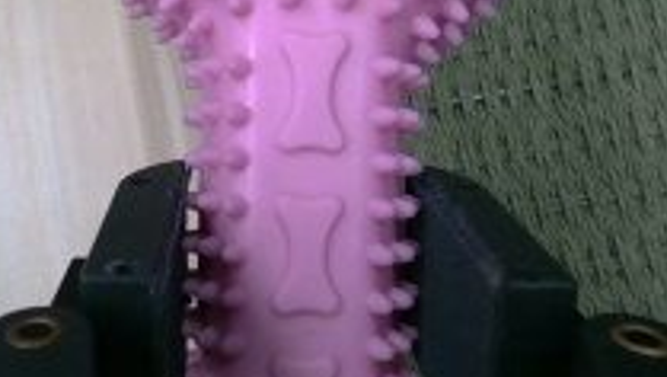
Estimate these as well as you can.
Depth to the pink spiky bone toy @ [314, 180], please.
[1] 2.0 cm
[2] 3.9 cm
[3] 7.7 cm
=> [3]
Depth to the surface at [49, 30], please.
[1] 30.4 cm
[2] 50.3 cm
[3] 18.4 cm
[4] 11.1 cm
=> [1]
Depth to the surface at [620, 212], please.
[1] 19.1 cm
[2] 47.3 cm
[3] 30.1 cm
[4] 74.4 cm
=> [3]
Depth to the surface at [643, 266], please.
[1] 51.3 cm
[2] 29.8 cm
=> [2]
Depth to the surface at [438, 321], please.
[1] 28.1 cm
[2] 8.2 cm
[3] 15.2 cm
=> [2]
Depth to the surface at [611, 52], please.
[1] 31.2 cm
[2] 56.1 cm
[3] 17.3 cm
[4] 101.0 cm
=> [1]
